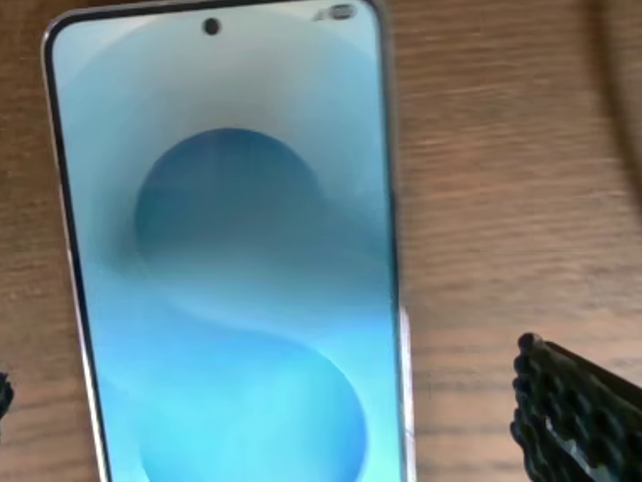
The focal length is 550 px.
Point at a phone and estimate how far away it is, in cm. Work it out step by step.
Position in the image: (220, 112)
Edge pixels: (69, 253), (394, 232)
Apparent size = sqrt((394 - 69)^2 + (253 - 232)^2) = 326 px
Real size: about 7.0 cm
Distance from the camera = focal length * real size / apparent size = 550 * 7.0 / 326 = 11.8 cm
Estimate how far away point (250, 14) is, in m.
0.11
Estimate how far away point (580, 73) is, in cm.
12.1
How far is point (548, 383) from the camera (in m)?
0.09
